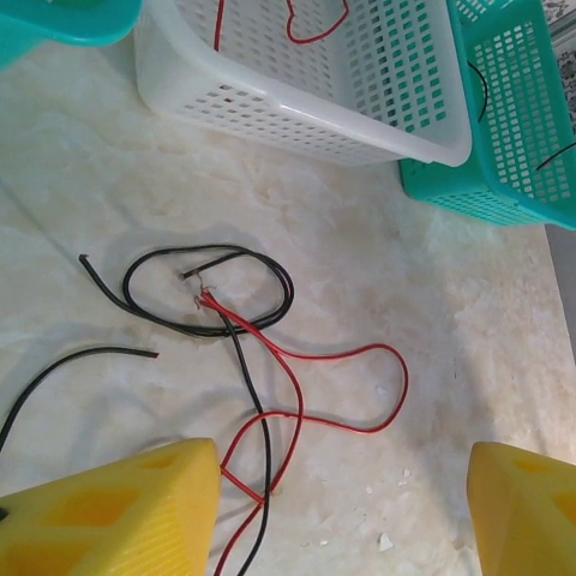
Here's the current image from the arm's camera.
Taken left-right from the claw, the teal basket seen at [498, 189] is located 13 cm to the right.
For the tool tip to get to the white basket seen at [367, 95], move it 2 cm to the right, 4 cm up and 39 cm forward.
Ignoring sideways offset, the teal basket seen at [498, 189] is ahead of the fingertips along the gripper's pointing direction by 33 cm.
